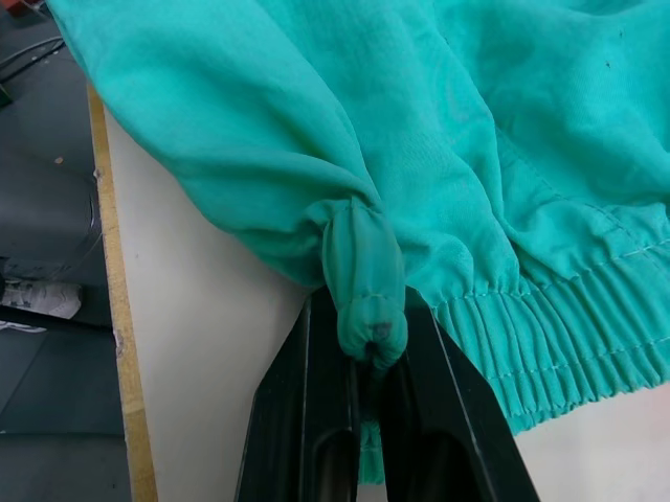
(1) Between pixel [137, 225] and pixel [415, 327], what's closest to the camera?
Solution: pixel [415, 327]
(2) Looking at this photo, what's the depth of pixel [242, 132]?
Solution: 83 mm
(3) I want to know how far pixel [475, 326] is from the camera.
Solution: 90 mm
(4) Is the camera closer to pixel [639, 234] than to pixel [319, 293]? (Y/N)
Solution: N
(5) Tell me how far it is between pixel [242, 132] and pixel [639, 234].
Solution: 98 mm
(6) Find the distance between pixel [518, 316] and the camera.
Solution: 93 mm
